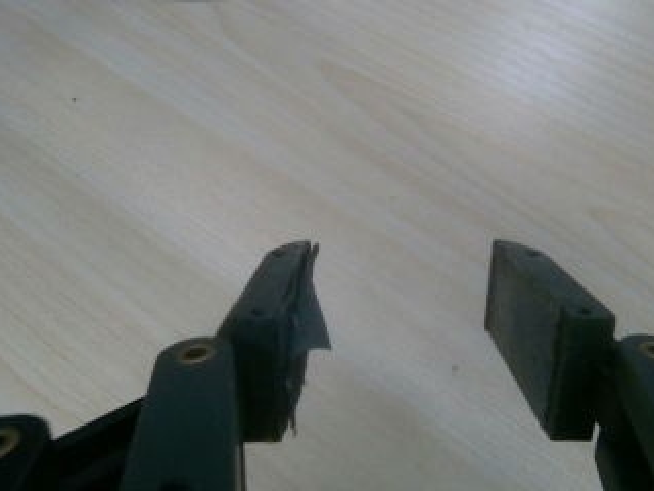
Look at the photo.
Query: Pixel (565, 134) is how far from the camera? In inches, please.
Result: 7.4 inches
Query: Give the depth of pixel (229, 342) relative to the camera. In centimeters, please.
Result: 7.0 centimeters
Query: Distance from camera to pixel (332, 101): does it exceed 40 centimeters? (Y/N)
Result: N
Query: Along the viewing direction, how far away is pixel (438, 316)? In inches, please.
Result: 6.2 inches
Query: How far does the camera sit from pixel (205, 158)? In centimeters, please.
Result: 18.8 centimeters
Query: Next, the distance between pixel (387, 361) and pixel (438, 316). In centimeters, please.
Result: 2.5 centimeters
